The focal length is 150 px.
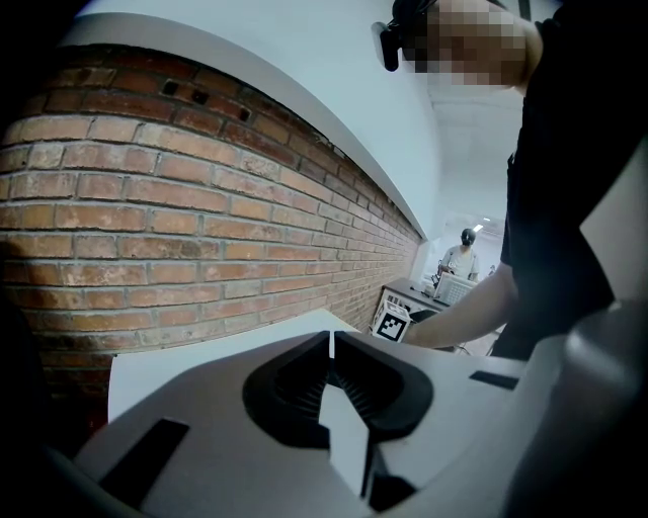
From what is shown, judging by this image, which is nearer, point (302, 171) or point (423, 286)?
point (302, 171)

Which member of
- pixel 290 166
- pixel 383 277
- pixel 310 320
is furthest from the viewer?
pixel 383 277

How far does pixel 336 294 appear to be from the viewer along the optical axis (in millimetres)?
830

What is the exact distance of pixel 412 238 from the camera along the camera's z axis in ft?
6.345

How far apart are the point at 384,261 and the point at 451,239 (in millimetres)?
4307

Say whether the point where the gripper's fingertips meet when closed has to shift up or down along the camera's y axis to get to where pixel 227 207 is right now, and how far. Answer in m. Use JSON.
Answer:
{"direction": "up", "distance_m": 0.178}

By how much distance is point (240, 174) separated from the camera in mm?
326

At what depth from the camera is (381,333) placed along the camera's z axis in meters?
0.302

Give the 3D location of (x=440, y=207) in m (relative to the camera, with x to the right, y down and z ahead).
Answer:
(2.071, -0.911, 2.295)

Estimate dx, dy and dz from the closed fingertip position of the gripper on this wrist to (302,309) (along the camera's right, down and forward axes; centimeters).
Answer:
(-11.0, 16.8, 53.4)

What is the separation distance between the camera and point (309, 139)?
428 mm

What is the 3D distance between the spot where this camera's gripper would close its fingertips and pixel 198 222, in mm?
375

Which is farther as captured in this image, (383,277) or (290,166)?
(383,277)

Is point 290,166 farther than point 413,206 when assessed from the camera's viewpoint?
No

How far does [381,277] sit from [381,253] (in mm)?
277

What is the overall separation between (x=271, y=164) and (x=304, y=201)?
0.531 feet

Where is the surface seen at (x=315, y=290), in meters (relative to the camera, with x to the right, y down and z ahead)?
(-0.046, 0.147, 0.679)

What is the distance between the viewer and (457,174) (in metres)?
2.063

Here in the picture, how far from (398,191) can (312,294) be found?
695 millimetres

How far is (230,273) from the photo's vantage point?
1.247ft

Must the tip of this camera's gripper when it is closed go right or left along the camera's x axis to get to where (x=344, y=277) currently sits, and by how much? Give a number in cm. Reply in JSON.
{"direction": "right", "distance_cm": 9.8}

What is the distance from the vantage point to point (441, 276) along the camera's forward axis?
1.189m

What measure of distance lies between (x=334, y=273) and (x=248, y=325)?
44.7 cm

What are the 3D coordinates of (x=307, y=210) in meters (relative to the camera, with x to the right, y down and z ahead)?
(-0.064, -0.166, 0.519)

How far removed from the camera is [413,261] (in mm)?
2482

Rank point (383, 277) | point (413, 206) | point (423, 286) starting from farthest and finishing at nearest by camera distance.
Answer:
point (423, 286) > point (383, 277) > point (413, 206)

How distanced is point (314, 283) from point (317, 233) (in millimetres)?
222
